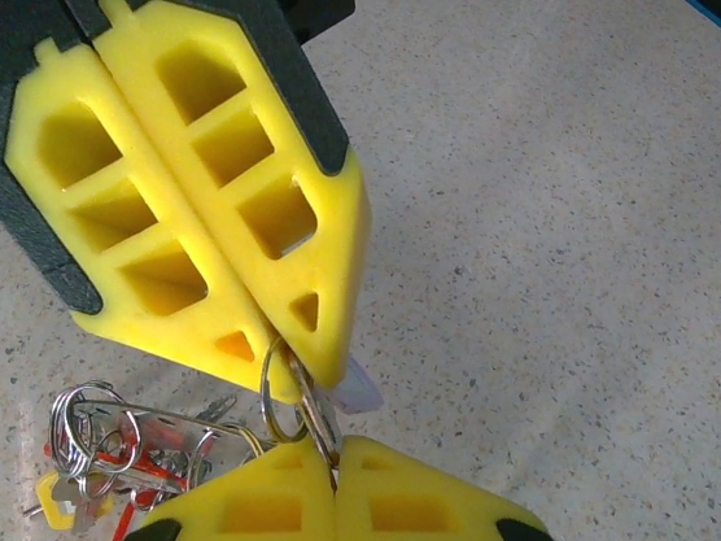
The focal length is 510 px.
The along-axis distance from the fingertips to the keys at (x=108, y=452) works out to 83 millimeters.
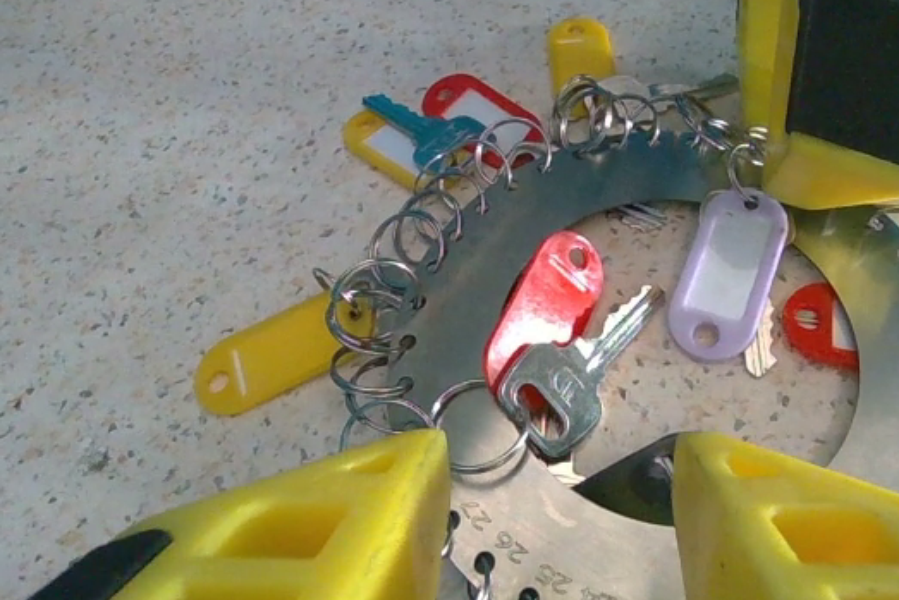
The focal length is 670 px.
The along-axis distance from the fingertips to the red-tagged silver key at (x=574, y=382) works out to 56 millimeters.
